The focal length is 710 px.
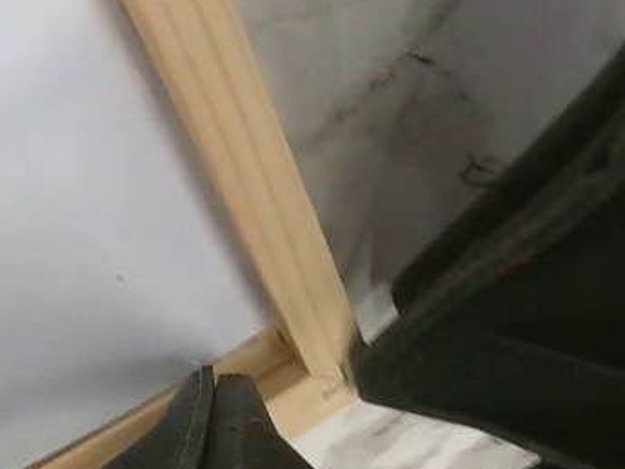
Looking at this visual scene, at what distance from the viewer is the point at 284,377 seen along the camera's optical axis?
156 mm

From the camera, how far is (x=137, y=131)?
0.135 m

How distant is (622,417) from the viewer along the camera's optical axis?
123mm

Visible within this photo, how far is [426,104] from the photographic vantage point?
0.162m

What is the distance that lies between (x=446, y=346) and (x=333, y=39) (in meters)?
0.064

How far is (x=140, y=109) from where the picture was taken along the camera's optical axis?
0.134 metres

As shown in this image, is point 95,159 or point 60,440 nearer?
point 95,159

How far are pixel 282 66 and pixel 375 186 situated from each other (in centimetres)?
3.8

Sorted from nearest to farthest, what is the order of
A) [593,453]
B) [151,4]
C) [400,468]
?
[151,4] < [593,453] < [400,468]

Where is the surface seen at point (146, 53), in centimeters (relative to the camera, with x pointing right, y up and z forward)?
(-3.0, 3.3, 13.0)

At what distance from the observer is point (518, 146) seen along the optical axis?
17.9 centimetres

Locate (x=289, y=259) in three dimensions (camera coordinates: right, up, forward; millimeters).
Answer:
(-5, -5, 138)

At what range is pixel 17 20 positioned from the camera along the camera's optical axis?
0.387 ft

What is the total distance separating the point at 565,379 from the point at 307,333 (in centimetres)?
5.1

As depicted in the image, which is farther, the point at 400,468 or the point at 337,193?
the point at 400,468

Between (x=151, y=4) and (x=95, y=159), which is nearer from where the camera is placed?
(x=151, y=4)

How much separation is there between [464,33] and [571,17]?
29 millimetres

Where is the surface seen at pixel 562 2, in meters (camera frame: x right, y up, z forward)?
(0.055, 0.051, 0.167)

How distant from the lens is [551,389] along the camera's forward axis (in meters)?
0.129

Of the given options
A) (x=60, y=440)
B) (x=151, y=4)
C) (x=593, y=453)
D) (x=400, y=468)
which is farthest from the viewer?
(x=400, y=468)

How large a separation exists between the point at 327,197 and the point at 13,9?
75 mm

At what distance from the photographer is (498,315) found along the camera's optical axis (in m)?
0.126

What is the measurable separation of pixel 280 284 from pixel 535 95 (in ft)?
0.262
